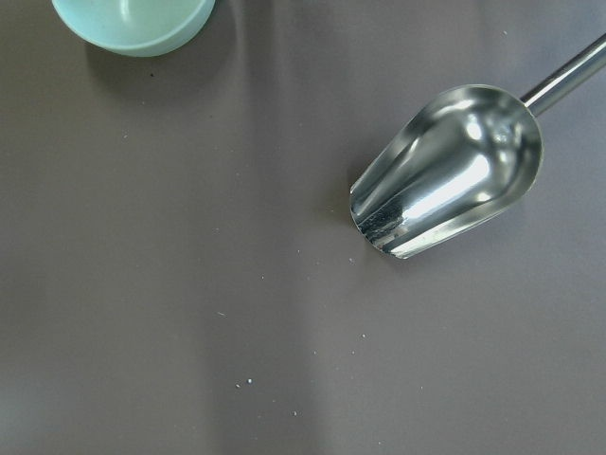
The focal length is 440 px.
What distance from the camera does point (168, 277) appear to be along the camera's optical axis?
0.375m

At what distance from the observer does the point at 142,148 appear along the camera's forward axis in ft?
1.250

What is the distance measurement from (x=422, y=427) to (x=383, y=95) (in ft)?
0.896

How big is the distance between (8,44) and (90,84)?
0.089 meters

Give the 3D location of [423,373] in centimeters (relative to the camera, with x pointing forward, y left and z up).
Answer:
(35.3, -9.6, -11.9)

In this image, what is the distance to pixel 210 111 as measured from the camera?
0.377 metres

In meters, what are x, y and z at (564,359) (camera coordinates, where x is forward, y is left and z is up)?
(0.344, -0.205, -0.105)

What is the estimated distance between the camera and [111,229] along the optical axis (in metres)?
0.381

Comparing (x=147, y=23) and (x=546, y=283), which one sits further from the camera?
(x=147, y=23)

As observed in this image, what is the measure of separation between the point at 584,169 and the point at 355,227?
187 millimetres

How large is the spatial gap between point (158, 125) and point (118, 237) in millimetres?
103

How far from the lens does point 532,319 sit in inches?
13.67

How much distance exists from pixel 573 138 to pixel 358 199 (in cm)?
17.9

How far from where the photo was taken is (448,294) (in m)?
0.354

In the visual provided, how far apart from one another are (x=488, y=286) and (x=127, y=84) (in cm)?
35.0

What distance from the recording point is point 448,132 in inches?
12.94

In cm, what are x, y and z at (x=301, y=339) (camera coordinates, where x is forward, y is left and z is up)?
(36.3, 0.2, -9.4)

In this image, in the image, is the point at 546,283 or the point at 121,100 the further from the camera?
the point at 121,100

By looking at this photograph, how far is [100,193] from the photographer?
0.383 metres

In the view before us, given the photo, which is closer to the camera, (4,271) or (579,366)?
(579,366)

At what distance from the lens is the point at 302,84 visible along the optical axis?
1.215ft
